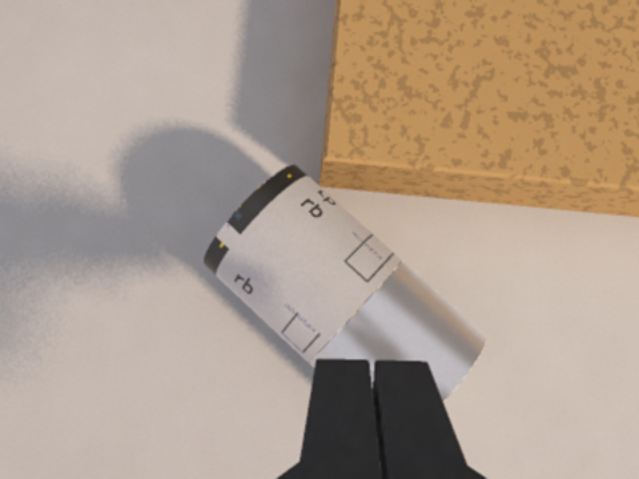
Work out how far the spot at (99,407) is from the camera's viewpoint. (in cm) Spell it out. Seventeen centimetres.
Work out how far the battery at (336,284) is from the camera's viewpoint. (in cm) Spell it out. Fourteen centimetres.
Work out how far the spot at (266,242) is from the camera's viewpoint. (in cm) Spell it out. Fifteen centimetres.
Work out how far the spot at (333,276) is from the camera's viewpoint. (in cm) Spell it out. Fourteen centimetres.
Work out how far the spot at (470,64) is from the camera's viewpoint. (in cm) Spell it out. Seventeen centimetres.
Work out how far the spot at (268,327) is from the camera's viewpoint. (in cm) Spell it out. Seventeen centimetres.
